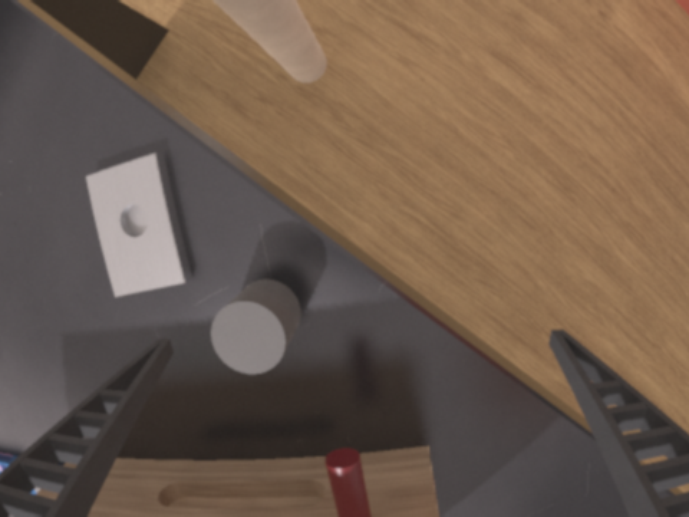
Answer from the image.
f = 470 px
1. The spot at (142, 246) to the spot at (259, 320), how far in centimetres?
7.3 cm
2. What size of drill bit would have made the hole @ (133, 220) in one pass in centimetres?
1.5 cm
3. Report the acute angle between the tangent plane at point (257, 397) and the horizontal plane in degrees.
0°
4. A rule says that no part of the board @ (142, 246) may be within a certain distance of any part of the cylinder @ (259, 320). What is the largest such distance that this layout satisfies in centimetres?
2.4 cm
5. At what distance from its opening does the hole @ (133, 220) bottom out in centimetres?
0.6 cm
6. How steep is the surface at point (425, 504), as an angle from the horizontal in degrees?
90°
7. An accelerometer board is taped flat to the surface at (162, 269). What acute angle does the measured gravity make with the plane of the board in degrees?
90°
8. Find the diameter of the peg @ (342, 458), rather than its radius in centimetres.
1.3 cm
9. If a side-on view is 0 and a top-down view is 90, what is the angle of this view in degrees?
78°
